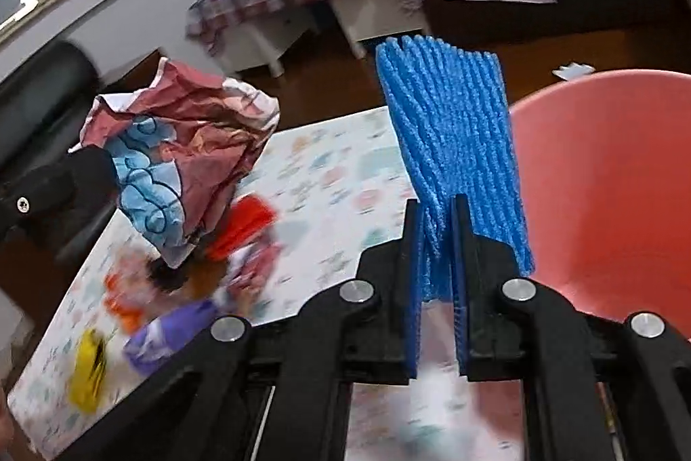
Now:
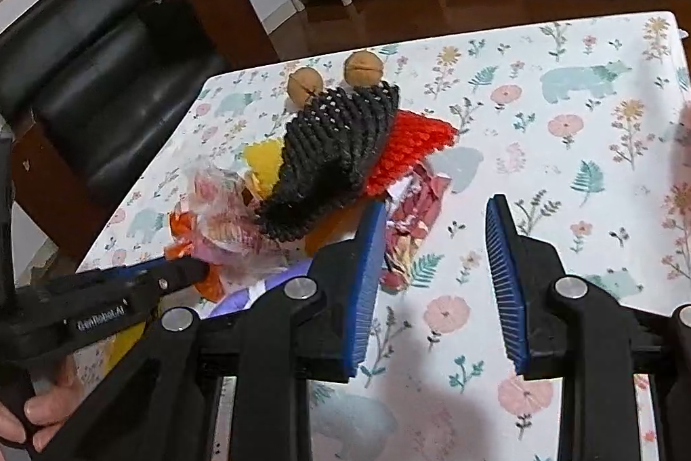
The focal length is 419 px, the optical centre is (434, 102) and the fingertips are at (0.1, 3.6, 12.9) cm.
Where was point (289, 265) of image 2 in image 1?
[178, 311]
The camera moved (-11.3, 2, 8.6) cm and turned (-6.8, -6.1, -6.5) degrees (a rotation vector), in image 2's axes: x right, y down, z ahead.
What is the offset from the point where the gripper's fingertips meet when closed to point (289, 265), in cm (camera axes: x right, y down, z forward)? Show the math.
In image 1: (178, 311)
Lens distortion: too large to triangulate
Depth ≈ 22.2 cm
Right of the camera ≈ -8.5 cm
Down from the camera ≈ 9.5 cm
Offset = (right, down, depth) - fingertips = (-8.5, 9.5, 22.2) - (0.1, 3.6, 12.9) = (-8.6, 5.9, 9.3) cm
Is that point where the fingertips would close? no
